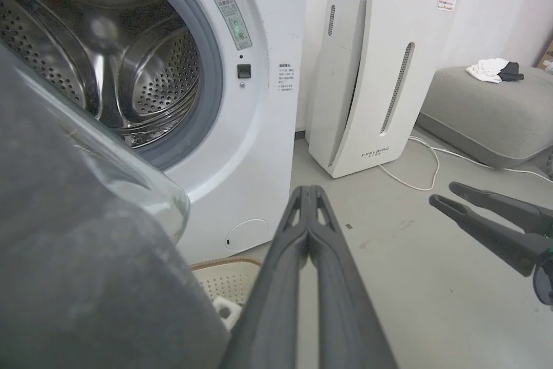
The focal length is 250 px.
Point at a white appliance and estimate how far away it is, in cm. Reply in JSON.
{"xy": [385, 35], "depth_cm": 65.5}
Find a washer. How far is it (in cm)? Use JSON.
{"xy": [92, 47], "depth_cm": 55.6}
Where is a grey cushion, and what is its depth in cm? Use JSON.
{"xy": [504, 119], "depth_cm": 96.6}
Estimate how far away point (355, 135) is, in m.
0.86
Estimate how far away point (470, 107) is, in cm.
106.7
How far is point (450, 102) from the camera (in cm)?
114.3
